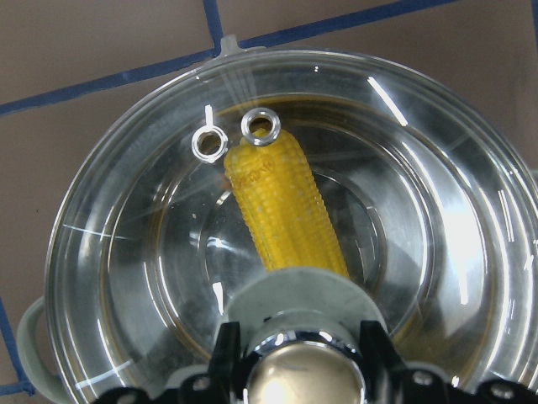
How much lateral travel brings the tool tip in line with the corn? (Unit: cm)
1.0 centimetres to the left
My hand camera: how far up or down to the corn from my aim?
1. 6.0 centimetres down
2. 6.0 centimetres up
2.
